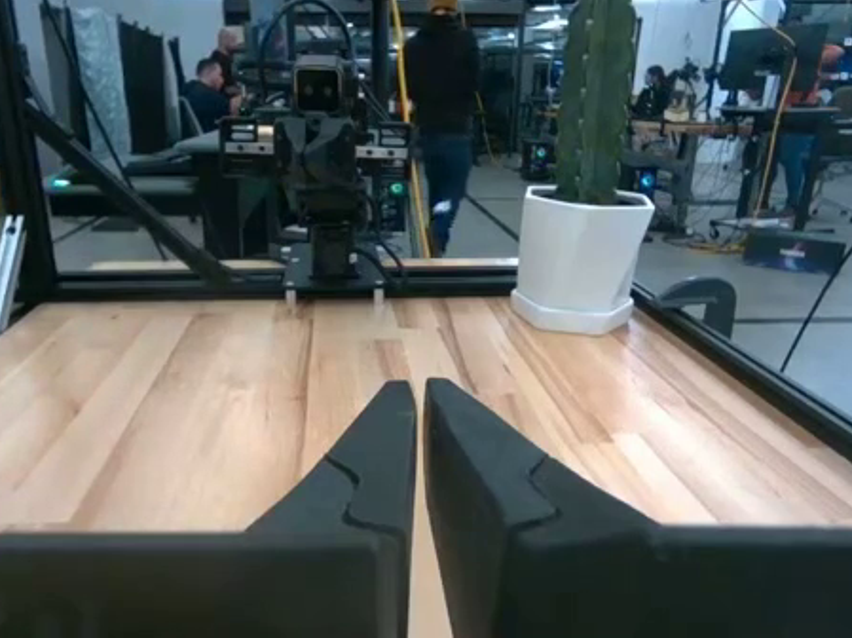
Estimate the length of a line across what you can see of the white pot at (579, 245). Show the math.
Real size ≈ 13.6 cm
Edges: (571, 331), (589, 205)
Size in pixels = √((589 − 571)² + (331 − 205)²) = 127 px
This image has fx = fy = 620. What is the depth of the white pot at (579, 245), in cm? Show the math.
Depth = focal length × real size / size in pixels = 620 × 13.6 / 127 = 66.4 cm
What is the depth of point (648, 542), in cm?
4.0
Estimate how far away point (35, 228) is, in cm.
72.3
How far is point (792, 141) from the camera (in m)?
4.23
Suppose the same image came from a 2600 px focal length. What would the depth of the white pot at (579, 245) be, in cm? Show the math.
Depth = focal length × real size / size in pixels = 2600 × 13.6 / 127 = 278.4 cm
